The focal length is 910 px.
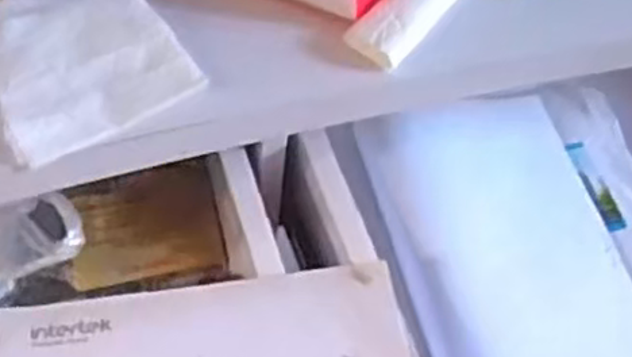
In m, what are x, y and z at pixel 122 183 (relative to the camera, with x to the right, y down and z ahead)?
(-0.117, 0.003, 0.555)

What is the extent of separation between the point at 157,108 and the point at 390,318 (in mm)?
162

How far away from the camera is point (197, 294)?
1.594 feet

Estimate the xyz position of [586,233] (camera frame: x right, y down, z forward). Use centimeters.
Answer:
(16.7, 3.4, 56.3)

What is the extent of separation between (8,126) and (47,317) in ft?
0.334

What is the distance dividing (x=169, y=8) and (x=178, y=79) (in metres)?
0.048

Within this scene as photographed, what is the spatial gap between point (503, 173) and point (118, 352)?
0.261 metres

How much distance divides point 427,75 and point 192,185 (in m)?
0.168

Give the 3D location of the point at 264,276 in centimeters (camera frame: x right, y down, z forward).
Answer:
(-2.8, 5.3, 49.9)

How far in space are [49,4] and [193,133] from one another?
0.102 m

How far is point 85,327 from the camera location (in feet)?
1.525

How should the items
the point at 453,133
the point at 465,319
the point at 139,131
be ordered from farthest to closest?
the point at 453,133, the point at 465,319, the point at 139,131

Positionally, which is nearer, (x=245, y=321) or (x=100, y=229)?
(x=245, y=321)

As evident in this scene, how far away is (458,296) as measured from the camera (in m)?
0.525

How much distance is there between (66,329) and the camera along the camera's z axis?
463mm

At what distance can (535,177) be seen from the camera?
0.577 m

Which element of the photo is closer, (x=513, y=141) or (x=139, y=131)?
(x=139, y=131)

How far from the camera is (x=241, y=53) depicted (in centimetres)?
46.6

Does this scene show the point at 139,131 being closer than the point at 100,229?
Yes

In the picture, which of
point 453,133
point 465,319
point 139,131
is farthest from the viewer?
point 453,133

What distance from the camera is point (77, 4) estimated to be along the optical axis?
47.7 cm

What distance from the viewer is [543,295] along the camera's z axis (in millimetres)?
538

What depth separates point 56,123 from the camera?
43.6cm
